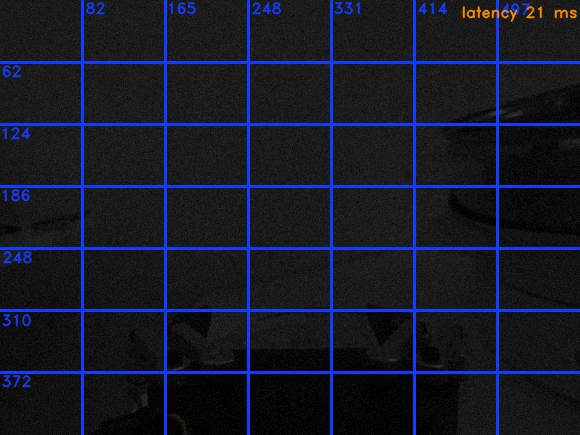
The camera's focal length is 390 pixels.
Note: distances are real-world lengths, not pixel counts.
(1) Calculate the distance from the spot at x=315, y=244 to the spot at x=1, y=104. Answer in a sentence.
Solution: Going straight from the spot at x=315, y=244 to the spot at x=1, y=104 covers 62.9 centimetres.
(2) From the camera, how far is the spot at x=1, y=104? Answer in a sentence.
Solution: In this image, the depth of the spot at x=1, y=104 is roughly 67.8 centimetres.
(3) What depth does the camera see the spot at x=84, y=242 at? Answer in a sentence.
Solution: The spot at x=84, y=242 appears at a camera distance of 73.1 centimetres.
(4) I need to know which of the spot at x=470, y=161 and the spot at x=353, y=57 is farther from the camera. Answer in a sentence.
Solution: Comparing the spot at x=470, y=161 with the spot at x=353, y=57, the object at greater depth is the spot at x=353, y=57.
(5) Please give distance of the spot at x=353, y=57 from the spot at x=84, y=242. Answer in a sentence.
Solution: The spot at x=353, y=57 and the spot at x=84, y=242 are 59.7 centimetres apart.
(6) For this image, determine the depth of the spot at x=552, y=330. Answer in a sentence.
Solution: The range from the camera to the spot at x=552, y=330 is 29.5 centimetres.
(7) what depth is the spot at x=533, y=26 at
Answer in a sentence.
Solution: The picture puts the spot at x=533, y=26 at a depth of 60.6 centimetres.
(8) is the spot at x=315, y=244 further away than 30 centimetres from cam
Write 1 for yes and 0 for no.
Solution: 1
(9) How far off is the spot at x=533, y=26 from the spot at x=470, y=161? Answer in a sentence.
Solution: Taking depth into account, the spot at x=470, y=161 and the spot at x=533, y=26 are 44.6 centimetres apart.
